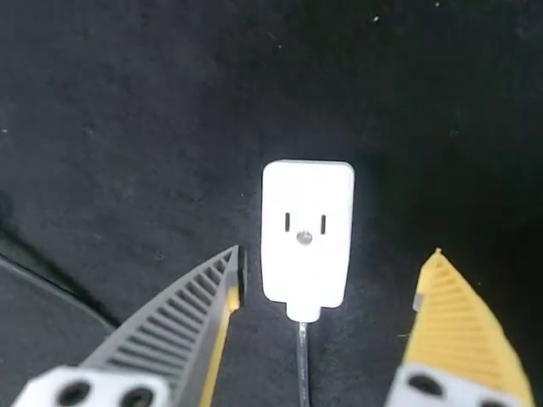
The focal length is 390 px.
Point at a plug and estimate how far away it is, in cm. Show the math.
Pixel: (306, 194)
Edge pixels: (261, 239), (349, 242)
Size in pixels = √((349 − 261)² + (242 − 239)²) = 88 px
True size ≈ 2.7 cm
Distance = focal length × true size / size in pixels = 390 × 2.7 / 88 = 12.0 cm
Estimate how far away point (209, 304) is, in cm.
10.0
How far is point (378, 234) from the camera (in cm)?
14.1
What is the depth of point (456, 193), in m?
0.133
